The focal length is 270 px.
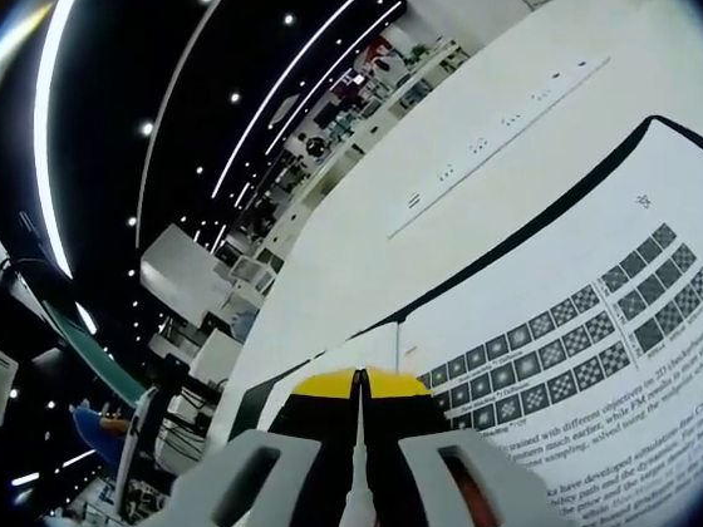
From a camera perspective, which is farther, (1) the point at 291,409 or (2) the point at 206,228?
(2) the point at 206,228

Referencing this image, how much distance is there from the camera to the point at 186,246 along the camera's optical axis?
4108 mm

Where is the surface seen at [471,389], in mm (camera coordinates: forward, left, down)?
(93, -49, 53)

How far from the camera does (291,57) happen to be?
365.7cm

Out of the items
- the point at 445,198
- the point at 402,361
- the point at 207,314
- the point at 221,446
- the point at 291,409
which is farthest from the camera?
the point at 207,314

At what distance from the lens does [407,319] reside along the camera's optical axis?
6.33 inches

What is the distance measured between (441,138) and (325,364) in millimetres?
331

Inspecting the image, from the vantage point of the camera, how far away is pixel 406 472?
48mm

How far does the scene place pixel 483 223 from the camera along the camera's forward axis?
16.2 centimetres

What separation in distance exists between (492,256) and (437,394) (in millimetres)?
80

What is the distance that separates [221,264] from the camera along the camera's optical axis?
11.621 ft

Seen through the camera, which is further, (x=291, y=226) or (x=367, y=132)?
(x=291, y=226)

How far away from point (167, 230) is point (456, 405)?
5.302 metres

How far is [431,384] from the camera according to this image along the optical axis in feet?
0.371

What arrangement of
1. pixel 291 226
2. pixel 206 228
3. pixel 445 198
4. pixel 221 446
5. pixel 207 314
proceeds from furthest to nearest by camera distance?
pixel 206 228, pixel 207 314, pixel 291 226, pixel 221 446, pixel 445 198

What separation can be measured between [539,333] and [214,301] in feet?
14.512

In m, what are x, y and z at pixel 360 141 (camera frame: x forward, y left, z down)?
(2.017, -0.076, -1.003)

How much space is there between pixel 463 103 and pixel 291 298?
45.6cm

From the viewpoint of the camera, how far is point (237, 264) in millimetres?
2988

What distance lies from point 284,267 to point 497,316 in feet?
2.280

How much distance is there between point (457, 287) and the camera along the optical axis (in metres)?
0.139

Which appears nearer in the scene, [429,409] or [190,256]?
[429,409]

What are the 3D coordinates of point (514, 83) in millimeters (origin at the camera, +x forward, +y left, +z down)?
(242, -216, -238)
